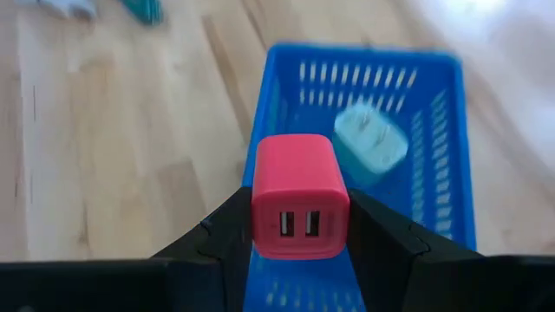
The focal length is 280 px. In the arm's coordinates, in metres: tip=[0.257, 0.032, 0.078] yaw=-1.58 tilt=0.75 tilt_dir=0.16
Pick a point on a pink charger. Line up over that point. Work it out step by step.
Pink charger: at (299, 203)
Going straight down, the gripper lands at: (302, 201)
Error right in the image ≈ 0.000 m
Error up in the image ≈ -0.005 m
Image right, in the arm's axes = (cos(yaw), sin(yaw)) = (cos(-1.58), sin(-1.58)) = (-0.009, -1.000)
Image up, in the arm's axes = (-sin(yaw), cos(yaw)) = (1.000, -0.009)
Move = error right × image right + error up × image up = 0.000 × (-0.009, -1.000) + (-0.005) × (1.000, -0.009) = (-0.005, 0.000) m
Target = tip + move = (0.257, 0.032) + (-0.005, 0.000) = (0.252, 0.032) m
Distance to move = √((-0.005)² + 0.000²) = 0.005 m
Lined up before the move (within 0.02 m)? 0.005 < 0.02, so yes
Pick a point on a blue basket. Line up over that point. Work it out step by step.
Blue basket: at (321, 77)
Going straight down, the gripper lands at: (302, 201)
Error right in the image ≈ 0.012 m
Error up in the image ≈ 0.096 m
Image right, in the arm's axes = (cos(yaw), sin(yaw)) = (cos(-1.58), sin(-1.58)) = (-0.009, -1.000)
Image up, in the arm's axes = (-sin(yaw), cos(yaw)) = (1.000, -0.009)
Move = error right × image right + error up × image up = 0.012 × (-0.009, -1.000) + 0.096 × (1.000, -0.009) = (0.096, -0.013) m
Target = tip + move = (0.257, 0.032) + (0.096, -0.013) = (0.353, 0.019) m
Distance to move = √(0.096² + (-0.013)²) = 0.097 m
Lined up before the move (within 0.02 m)? 0.097 ≥ 0.02, so no
